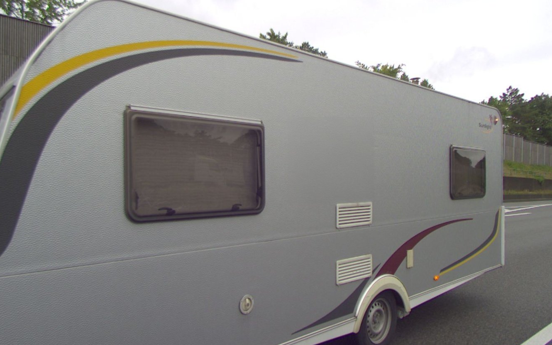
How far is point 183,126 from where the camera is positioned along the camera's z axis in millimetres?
2325

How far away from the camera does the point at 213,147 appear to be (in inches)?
95.6

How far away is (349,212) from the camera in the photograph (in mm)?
3318

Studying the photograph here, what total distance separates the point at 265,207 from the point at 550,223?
19267 mm

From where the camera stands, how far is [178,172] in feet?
7.47

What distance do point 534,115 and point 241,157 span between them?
8405 centimetres

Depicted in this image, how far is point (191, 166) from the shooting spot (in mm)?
2312

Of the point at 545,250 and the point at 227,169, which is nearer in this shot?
the point at 227,169

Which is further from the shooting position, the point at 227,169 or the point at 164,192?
the point at 227,169

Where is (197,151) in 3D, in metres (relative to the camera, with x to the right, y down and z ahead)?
(-0.46, -0.11, 2.34)

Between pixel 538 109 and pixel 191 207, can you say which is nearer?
pixel 191 207

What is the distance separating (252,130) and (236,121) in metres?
0.17

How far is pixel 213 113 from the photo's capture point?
8.13ft

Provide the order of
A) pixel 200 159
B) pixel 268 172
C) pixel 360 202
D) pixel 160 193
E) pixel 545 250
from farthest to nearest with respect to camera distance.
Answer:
1. pixel 545 250
2. pixel 360 202
3. pixel 268 172
4. pixel 200 159
5. pixel 160 193

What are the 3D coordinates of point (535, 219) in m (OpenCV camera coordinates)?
(12.00, 2.14, 19.72)

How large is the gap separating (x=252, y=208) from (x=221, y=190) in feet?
1.07

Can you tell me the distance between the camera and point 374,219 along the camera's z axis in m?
3.58

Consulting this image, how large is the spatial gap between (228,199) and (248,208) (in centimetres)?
23

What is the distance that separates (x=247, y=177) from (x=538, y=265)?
7.81 meters

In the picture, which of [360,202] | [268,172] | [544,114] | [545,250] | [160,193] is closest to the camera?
[160,193]

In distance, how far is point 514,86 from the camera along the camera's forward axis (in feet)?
245

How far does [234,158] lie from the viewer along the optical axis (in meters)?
2.52

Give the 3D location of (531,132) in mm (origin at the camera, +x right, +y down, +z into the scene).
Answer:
(43352, -6536, 72484)
